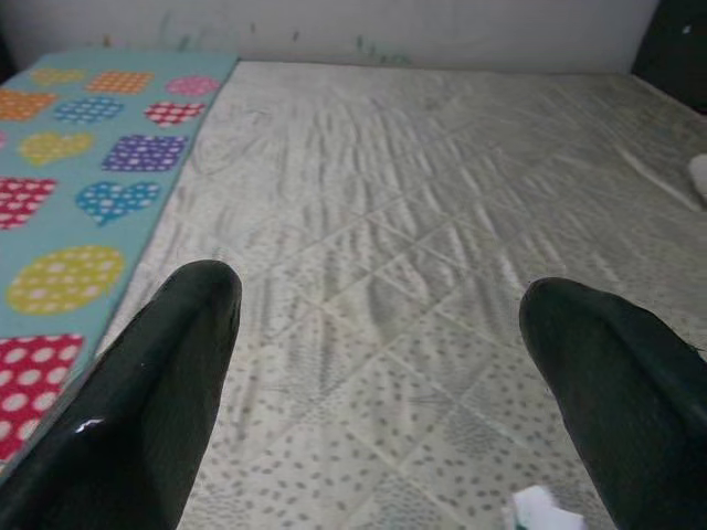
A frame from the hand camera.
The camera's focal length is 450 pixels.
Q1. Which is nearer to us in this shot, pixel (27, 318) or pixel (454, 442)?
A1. pixel (454, 442)

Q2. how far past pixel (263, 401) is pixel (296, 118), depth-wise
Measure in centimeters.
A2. approximately 53.0 centimetres

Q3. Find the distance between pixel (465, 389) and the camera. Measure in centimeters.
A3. approximately 47.7 centimetres

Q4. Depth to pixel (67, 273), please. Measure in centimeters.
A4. approximately 59.0 centimetres

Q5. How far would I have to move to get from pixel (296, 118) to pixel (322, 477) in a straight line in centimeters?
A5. approximately 78.7 centimetres

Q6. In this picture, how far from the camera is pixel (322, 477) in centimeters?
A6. approximately 40.1 centimetres

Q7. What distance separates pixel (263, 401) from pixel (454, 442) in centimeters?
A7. approximately 19.4 centimetres

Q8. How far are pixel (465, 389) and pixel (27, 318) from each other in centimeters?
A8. approximately 51.3 centimetres

